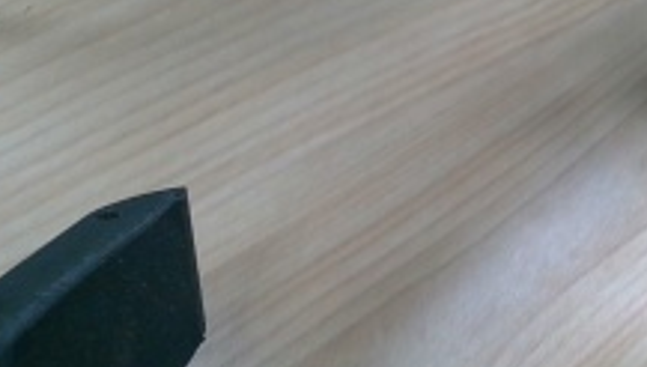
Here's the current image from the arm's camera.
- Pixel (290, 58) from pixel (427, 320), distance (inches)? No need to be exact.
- 4 inches
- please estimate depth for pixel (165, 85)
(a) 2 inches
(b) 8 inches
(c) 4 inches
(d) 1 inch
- b
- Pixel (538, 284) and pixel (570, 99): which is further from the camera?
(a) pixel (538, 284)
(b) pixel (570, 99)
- b
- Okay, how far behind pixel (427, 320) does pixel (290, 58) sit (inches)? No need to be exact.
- 2 inches
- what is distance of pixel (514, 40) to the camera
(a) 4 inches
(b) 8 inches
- b
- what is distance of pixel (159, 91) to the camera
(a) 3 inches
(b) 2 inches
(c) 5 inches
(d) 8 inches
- d
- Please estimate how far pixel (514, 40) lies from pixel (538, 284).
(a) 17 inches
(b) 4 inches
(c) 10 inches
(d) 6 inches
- b
